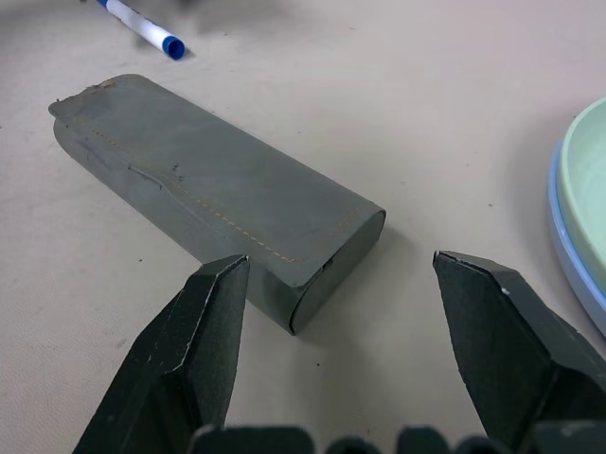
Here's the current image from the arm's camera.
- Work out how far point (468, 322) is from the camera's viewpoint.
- roughly 7.1 cm
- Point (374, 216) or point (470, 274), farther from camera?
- point (374, 216)
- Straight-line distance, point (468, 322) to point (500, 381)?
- roughly 1.2 cm
